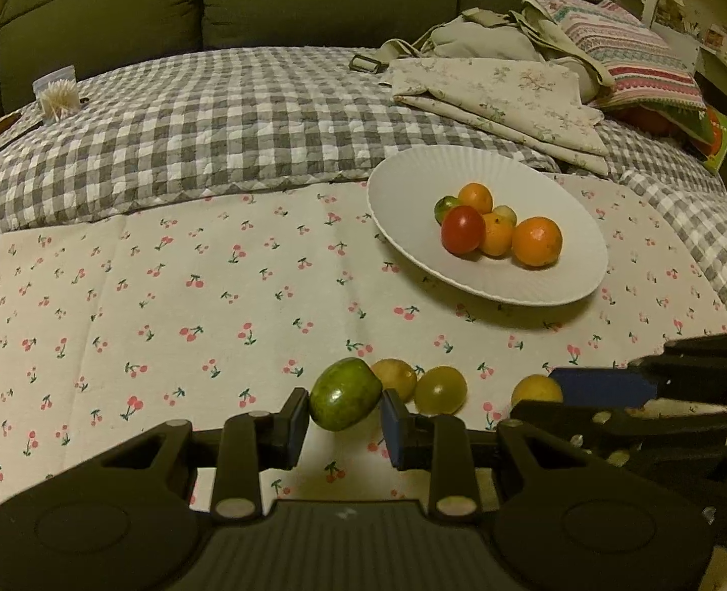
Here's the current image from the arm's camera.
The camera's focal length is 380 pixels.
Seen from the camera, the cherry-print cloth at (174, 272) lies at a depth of 0.271 m.
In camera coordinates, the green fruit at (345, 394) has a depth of 0.141 m.
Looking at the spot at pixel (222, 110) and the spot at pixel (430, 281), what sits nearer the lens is the spot at pixel (430, 281).
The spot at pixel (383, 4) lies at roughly 0.625 m from the camera.
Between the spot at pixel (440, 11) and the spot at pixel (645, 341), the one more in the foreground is the spot at pixel (645, 341).
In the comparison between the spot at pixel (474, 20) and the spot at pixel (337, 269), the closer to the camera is the spot at pixel (337, 269).
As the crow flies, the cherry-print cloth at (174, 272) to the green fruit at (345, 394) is 0.201 m.
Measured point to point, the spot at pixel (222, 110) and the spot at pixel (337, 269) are 0.225 m apart.
